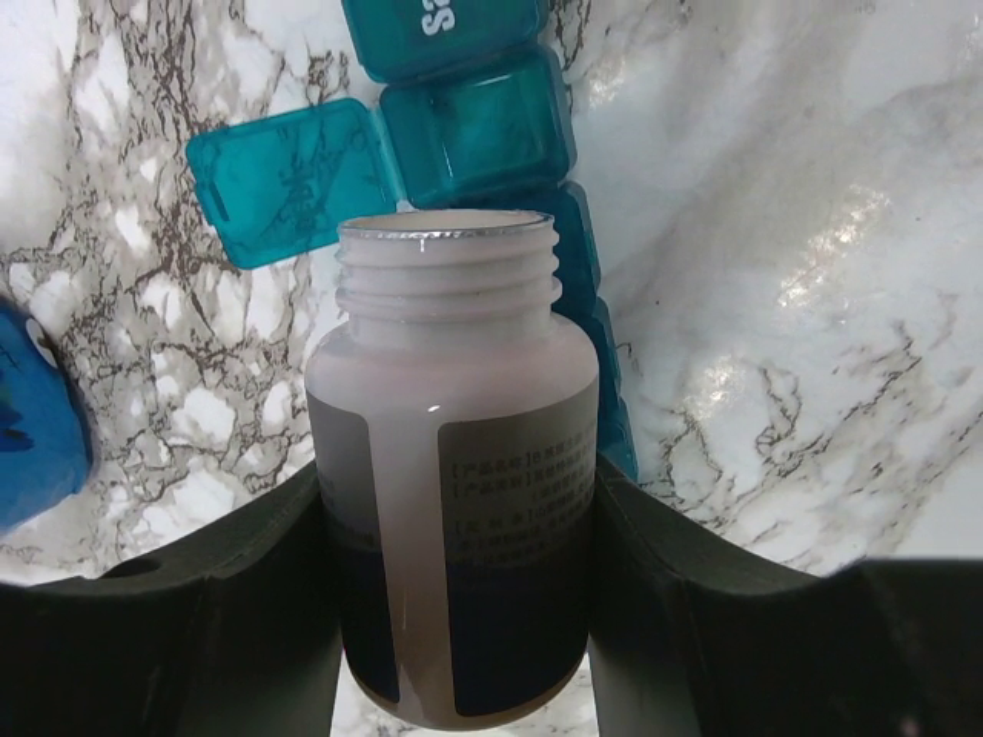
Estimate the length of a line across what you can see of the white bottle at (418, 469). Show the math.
Real span ≈ 4.5 cm
Edge pixels: (318, 469), (593, 469)
Span in pixels = 593 − 318 = 275 px
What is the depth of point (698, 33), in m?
0.126
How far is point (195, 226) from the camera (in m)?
0.184
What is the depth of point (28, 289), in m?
0.217
